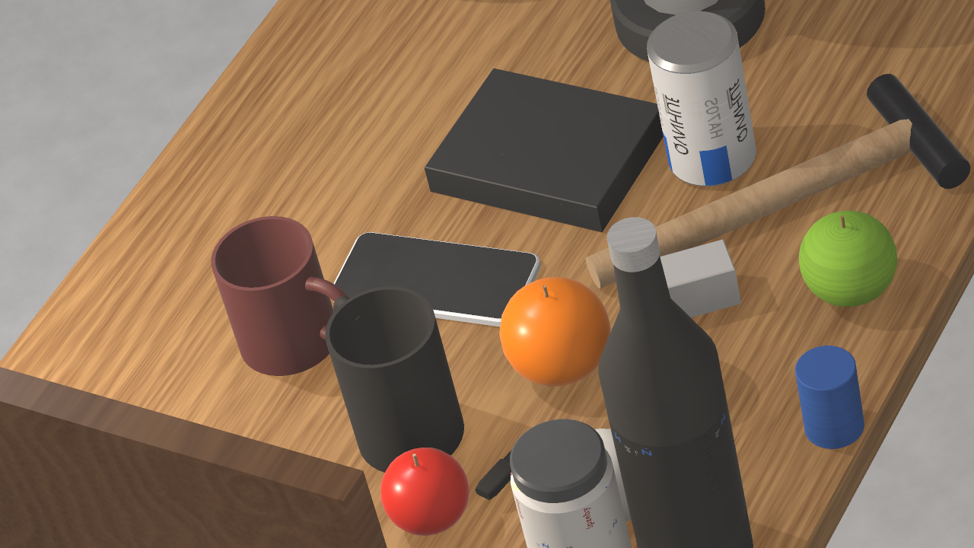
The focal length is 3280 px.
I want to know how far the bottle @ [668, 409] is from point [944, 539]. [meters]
1.31 m
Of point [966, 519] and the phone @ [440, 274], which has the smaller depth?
the phone @ [440, 274]
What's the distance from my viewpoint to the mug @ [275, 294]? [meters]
2.31 m
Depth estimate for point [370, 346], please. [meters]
2.29 m
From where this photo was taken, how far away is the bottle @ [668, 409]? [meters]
2.03 m
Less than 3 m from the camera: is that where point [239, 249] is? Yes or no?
yes
